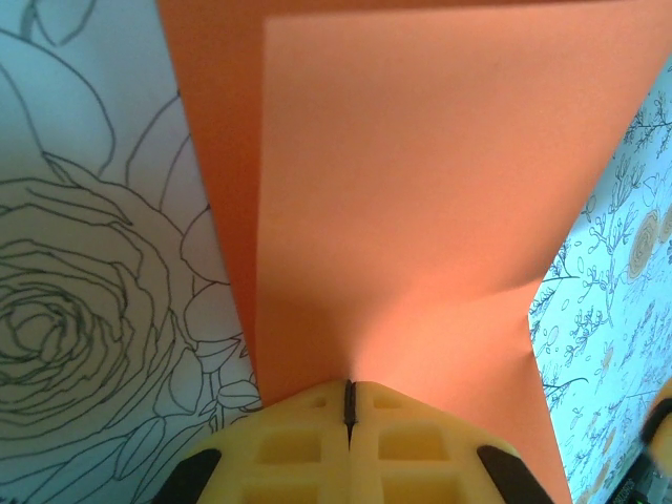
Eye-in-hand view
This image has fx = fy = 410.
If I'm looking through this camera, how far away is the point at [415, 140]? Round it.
8 centimeters
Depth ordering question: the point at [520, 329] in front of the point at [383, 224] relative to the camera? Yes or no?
no
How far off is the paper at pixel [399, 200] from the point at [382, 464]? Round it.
5 centimeters
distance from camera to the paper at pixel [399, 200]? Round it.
8 centimeters
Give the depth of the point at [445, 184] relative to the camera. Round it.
9 centimeters
